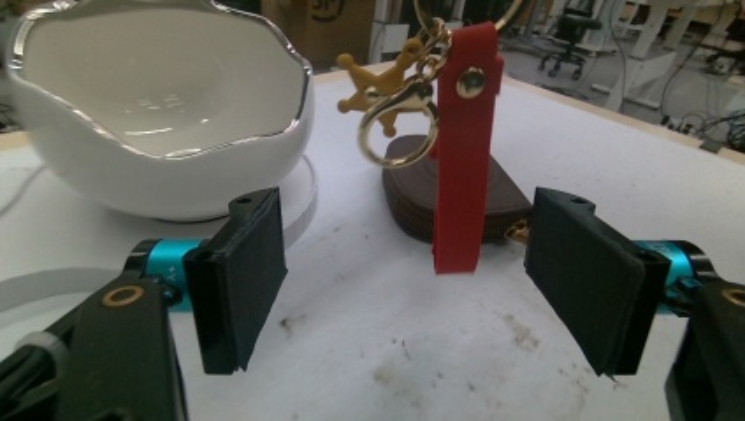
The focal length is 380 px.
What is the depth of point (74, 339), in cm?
5.4
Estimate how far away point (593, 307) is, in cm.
8.0
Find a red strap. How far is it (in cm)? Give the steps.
Location: (466, 114)
Endpoints: (436, 147), (489, 148)
Span in pixels = √((489 - 436)² + (148 - 147)²) = 53 px
True span ≈ 1.7 cm
Depth = focal length · true span / span in pixels = 380 · 1.7 / 53 = 12.2 cm
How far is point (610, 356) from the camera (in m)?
0.075
